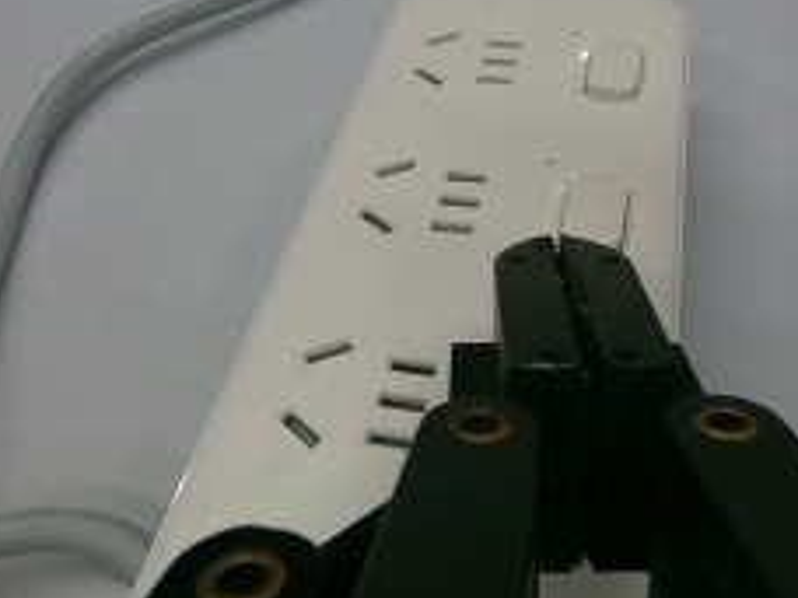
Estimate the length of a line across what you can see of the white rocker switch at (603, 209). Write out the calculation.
True size: about 1.2 cm
Edges: (563, 205), (629, 213)
Size in the image = sqrt((629 - 563)^2 + (213 - 205)^2) = 66 px
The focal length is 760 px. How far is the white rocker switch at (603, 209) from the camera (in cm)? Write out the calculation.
Depth = focal length * true size / size in the image = 760 * 1.2 / 66 = 13.8 cm
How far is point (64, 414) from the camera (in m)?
0.149
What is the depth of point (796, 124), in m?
0.190
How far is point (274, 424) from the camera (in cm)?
11.5
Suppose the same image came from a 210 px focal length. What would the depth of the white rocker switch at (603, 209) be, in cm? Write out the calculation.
Depth = focal length * true size / size in the image = 210 * 1.2 / 66 = 3.8 cm
